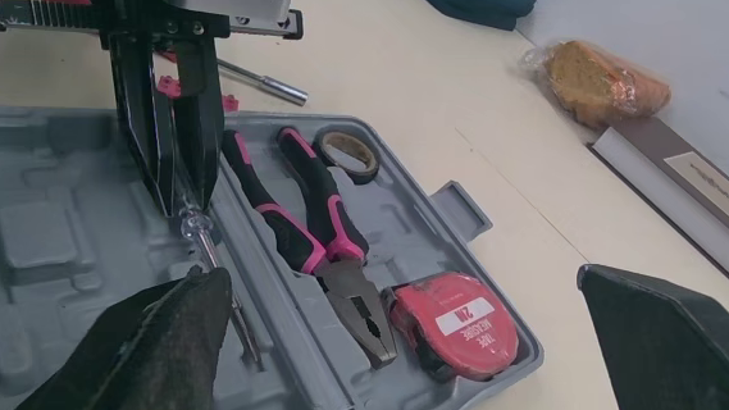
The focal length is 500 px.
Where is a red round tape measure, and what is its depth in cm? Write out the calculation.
Location: (459, 331)
Endpoints: (425, 280), (490, 377)
Size in pixels = √((490 − 425)² + (377 − 280)²) = 117 px
Real size ≈ 5.7 cm
Distance = focal length × real size / size in pixels = 500 × 5.7 / 117 = 24.4 cm
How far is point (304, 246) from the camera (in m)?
0.239
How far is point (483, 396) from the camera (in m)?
0.229
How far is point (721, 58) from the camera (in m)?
0.623
